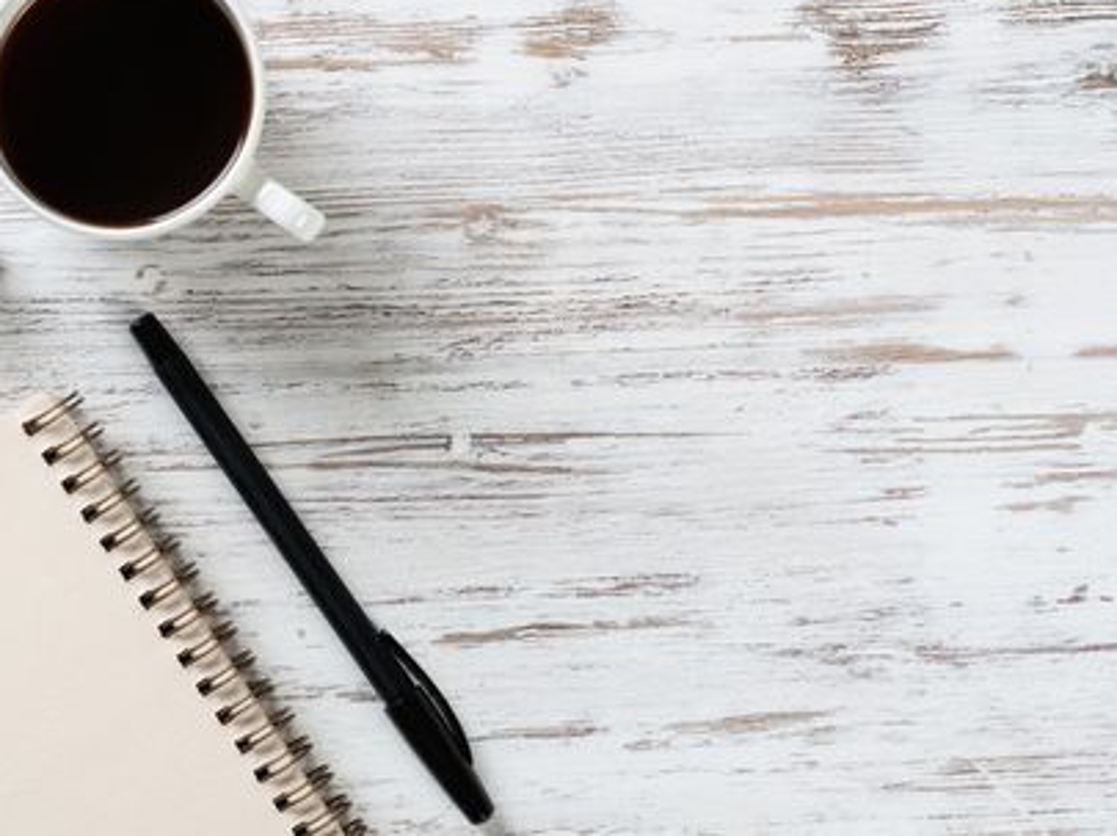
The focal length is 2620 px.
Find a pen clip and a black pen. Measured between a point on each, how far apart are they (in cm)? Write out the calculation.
Pen clip: pixel (428, 693), depth ≈ 68.9 cm
Black pen: pixel (321, 583), depth ≈ 68.1 cm
Gap across the image ≈ 4.1 cm
Depth gap = 68.9 - 68.1 = 0.8 cm
Total distance = √(gap across the image² + depth gap²) = √(4.1² + 0.8²) = 4.2 cm
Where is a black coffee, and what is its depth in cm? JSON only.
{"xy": [119, 95], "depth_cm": 63.6}
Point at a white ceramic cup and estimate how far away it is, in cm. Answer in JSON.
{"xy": [197, 200], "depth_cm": 62.9}
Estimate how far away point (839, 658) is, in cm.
69.5
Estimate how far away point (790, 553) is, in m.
0.693
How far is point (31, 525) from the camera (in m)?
0.676
